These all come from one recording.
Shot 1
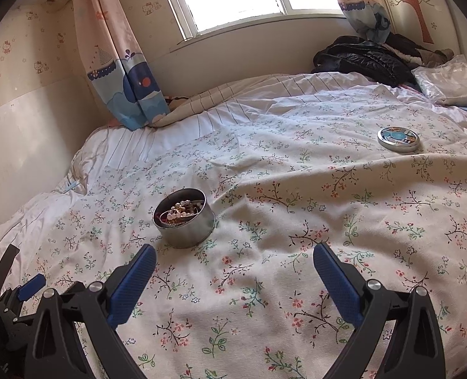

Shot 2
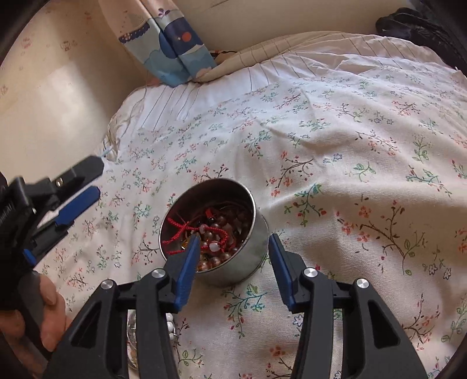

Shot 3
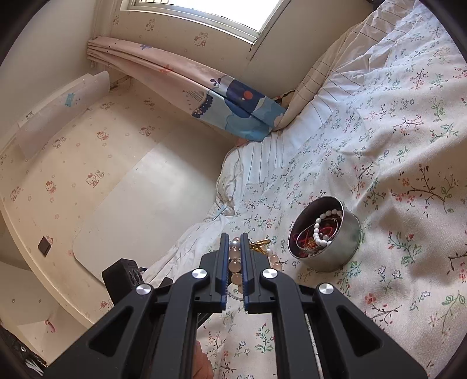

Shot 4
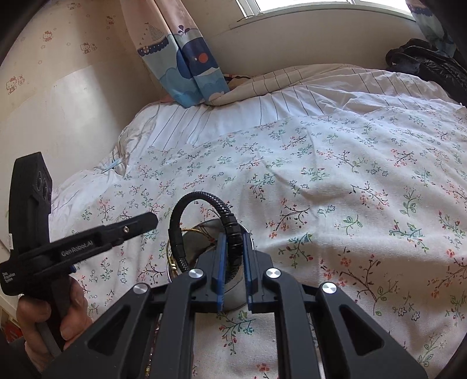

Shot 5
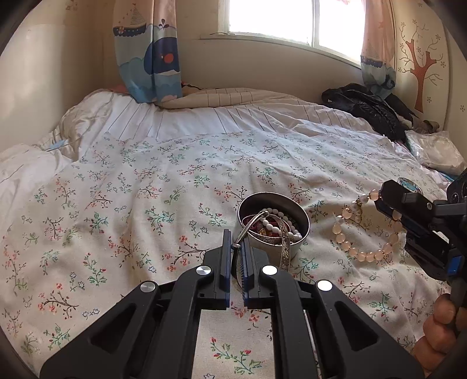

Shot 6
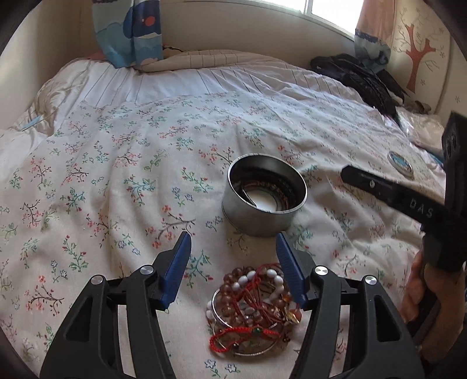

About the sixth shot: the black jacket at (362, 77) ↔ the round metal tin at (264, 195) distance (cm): 99.0
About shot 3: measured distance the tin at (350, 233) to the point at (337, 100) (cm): 49.2
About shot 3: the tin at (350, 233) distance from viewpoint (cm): 18.1
